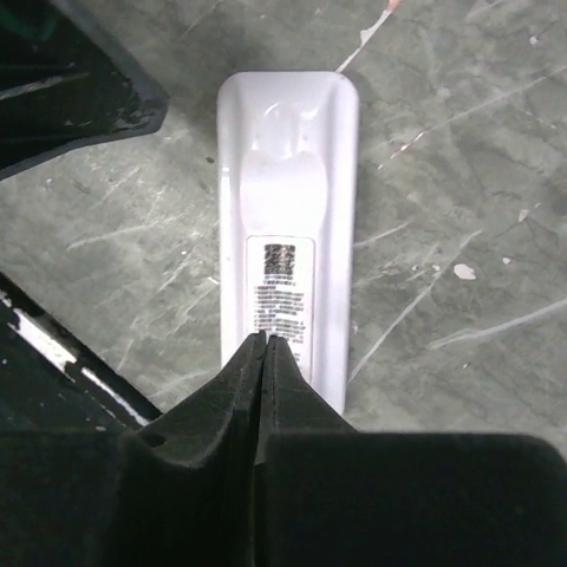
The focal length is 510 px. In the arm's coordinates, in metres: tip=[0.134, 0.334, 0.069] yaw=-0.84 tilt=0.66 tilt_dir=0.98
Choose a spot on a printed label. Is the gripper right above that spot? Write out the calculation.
Printed label: pixel (281, 254)
Where the gripper would land: (287, 312)
Error right in the image ≈ -0.002 m
Error up in the image ≈ 0.020 m
Image right, in the arm's axes = (cos(yaw), sin(yaw)) = (cos(-0.84), sin(-0.84)) = (0.667, -0.745)
Image up, in the arm's axes = (-sin(yaw), cos(yaw)) = (0.745, 0.667)
Move = error right · image right + error up · image up = -0.002 · (0.667, -0.745) + 0.020 · (0.745, 0.667) = (0.014, 0.015) m
Goal = tip + move = (0.134, 0.334) + (0.014, 0.015) = (0.148, 0.349) m
Distance to move = √(0.014² + 0.015²) = 0.021 m
Lined up (within 0.02 m)? 0.021 ≥ 0.02, so no
